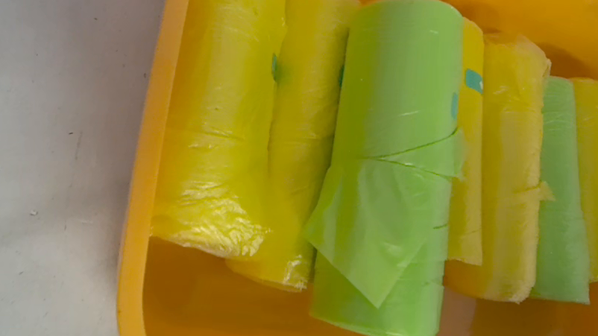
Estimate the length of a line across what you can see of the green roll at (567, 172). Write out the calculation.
Physical size ~ 12.5 cm
Edges: (559, 300), (573, 90)
Size in the image = sqrt((573 - 559)**2 + (300 - 90)**2) = 210 px
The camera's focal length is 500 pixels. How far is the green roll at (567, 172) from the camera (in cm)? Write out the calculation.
Depth = focal length * physical size / size in the image = 500 * 12.5 / 210 = 29.8 cm
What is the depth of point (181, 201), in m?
0.186
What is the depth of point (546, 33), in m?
0.357
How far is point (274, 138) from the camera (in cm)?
22.4
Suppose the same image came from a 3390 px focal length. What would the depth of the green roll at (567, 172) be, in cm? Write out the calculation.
Depth = focal length * physical size / size in the image = 3390 * 12.5 / 210 = 201.8 cm
